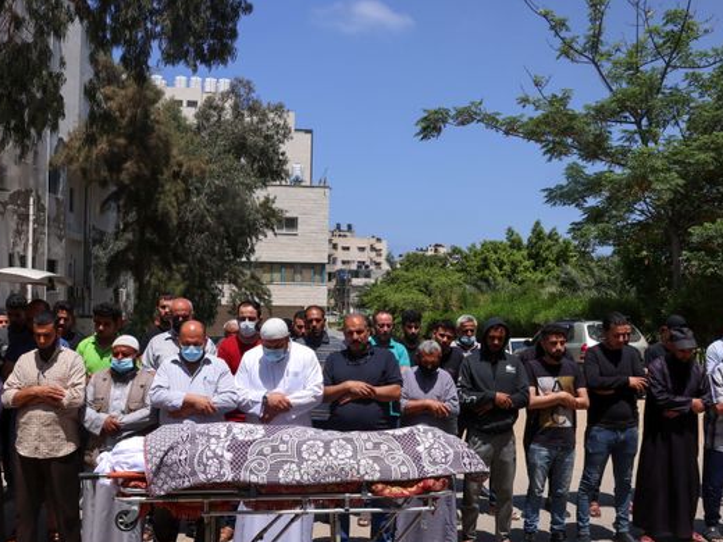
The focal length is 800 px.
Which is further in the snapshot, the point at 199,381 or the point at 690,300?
the point at 690,300

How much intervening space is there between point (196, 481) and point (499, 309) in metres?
29.1

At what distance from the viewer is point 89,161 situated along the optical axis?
76.2 feet

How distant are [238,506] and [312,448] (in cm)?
55

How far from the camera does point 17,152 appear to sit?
18383 millimetres

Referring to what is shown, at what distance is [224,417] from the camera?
227 inches

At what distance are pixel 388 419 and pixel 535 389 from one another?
121 centimetres

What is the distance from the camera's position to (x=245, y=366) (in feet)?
19.3

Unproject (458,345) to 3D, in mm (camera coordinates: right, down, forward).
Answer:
(998, 771, 8241)

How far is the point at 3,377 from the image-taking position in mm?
6601

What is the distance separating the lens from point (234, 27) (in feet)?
48.4

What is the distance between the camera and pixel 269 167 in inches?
1378

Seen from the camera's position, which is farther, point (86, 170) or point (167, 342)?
point (86, 170)

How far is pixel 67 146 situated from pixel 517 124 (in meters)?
13.7

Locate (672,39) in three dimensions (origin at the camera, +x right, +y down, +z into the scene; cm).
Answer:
(954, -709, 2494)

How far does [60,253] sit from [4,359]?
18235mm

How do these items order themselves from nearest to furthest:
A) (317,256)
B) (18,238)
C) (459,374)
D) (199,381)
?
(199,381) → (459,374) → (18,238) → (317,256)

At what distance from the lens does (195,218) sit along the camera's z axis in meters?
28.4

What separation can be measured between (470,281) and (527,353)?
129 feet

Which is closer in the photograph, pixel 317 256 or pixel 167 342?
pixel 167 342

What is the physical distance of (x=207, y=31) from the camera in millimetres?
14273

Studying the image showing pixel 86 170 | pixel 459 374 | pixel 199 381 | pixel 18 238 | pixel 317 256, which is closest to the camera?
pixel 199 381

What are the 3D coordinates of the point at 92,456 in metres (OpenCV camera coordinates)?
(-2.01, 1.39, 5.91)
